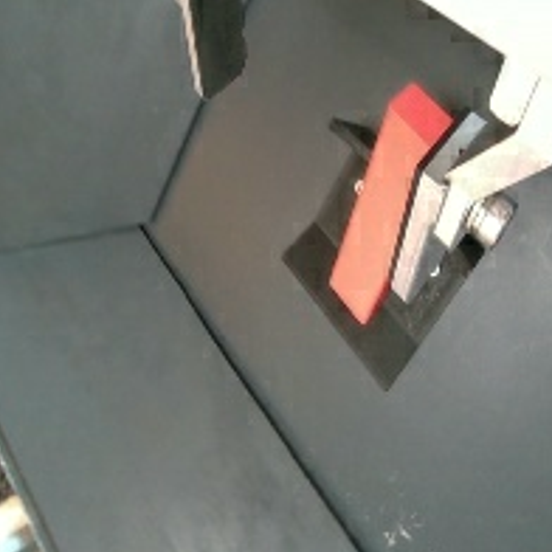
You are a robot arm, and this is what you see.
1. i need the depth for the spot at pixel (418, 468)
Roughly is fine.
about 38 cm
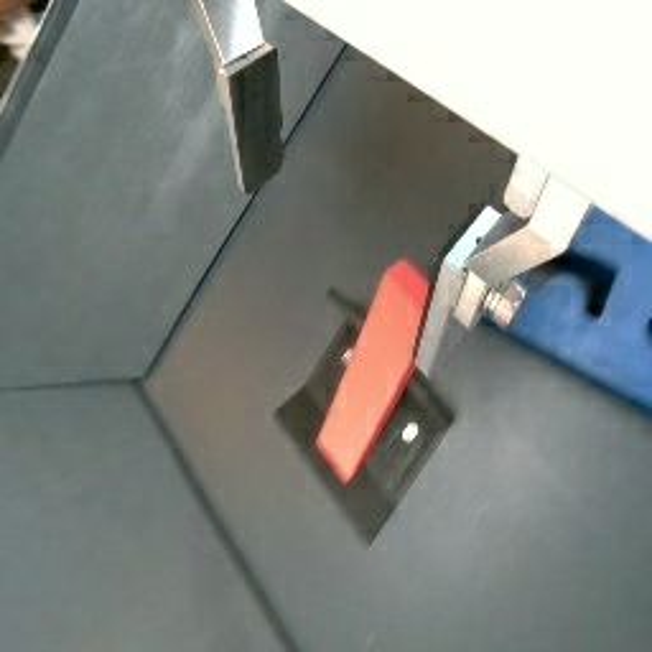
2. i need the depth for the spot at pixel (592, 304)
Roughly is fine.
about 30 cm
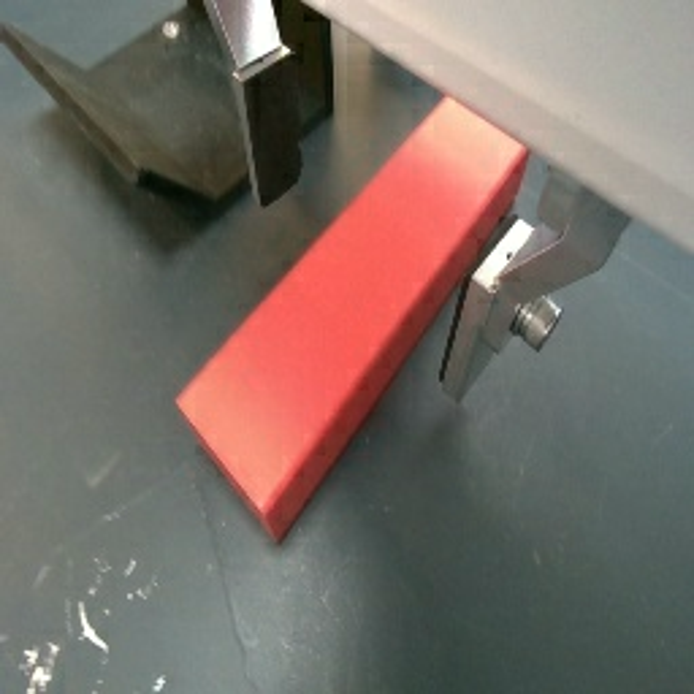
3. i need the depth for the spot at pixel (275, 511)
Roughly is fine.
about 12 cm
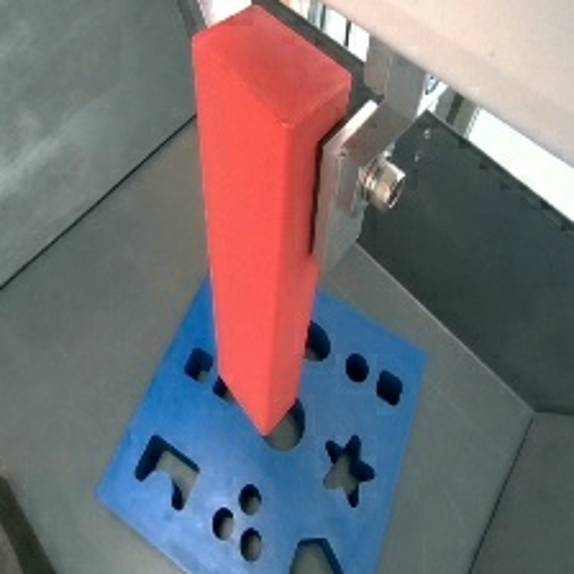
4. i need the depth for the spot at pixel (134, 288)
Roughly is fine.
about 47 cm
